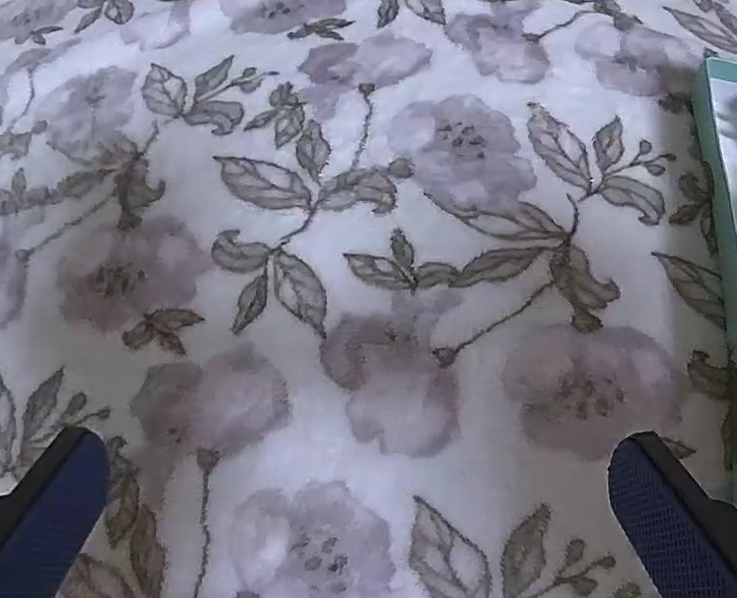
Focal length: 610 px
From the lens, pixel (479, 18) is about 13 inches away.
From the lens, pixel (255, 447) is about 9 inches away.
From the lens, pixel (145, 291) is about 10 inches away.
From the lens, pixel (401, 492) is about 8 inches away.
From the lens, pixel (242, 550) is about 8 inches away.
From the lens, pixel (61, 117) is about 12 inches away.
